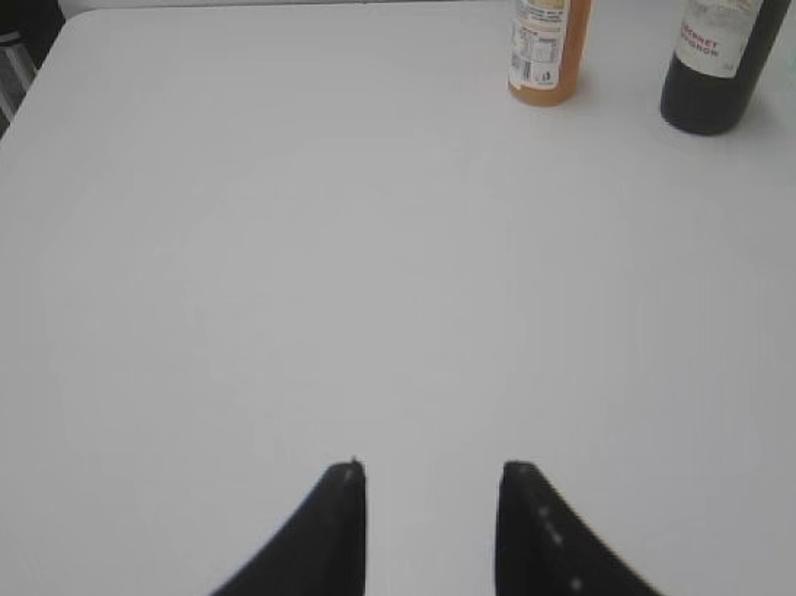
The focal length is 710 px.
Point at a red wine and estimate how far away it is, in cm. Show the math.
Location: (728, 35)
Endpoints: (676, 49), (760, 71)
Apparent size = sqrt((760 - 676)^2 + (71 - 49)^2) = 87 px
Real size ≈ 5.5 cm
Distance from the camera = focal length * real size / apparent size = 710 * 5.5 / 87 = 44.9 cm
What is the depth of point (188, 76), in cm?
56.1
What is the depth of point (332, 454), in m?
0.36
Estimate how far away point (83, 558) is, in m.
0.33
